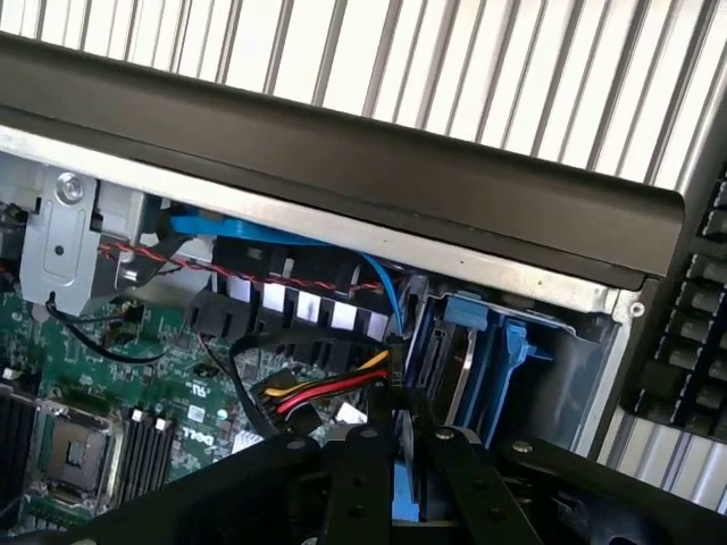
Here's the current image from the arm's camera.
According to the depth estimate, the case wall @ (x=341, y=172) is 163 millimeters from the camera.
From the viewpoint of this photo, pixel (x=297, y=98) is 341 millimeters away.
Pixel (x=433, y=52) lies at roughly 323 millimeters from the camera.
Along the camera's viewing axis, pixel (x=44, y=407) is 370 millimeters out.
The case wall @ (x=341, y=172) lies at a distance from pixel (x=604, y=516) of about 127 millimeters.
